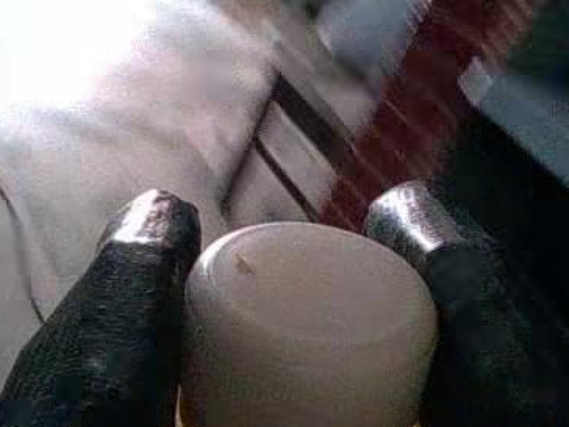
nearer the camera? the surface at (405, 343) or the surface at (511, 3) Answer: The surface at (405, 343) is in front.
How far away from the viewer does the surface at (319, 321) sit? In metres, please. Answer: That's 0.068 m.
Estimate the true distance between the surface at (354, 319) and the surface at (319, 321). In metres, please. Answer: Around 0.004 m.
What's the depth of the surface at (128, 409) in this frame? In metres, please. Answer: Estimated at 0.057 m.
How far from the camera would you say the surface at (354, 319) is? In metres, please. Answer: Somewhere near 0.069 m.
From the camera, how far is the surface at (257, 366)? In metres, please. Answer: Approximately 0.066 m.
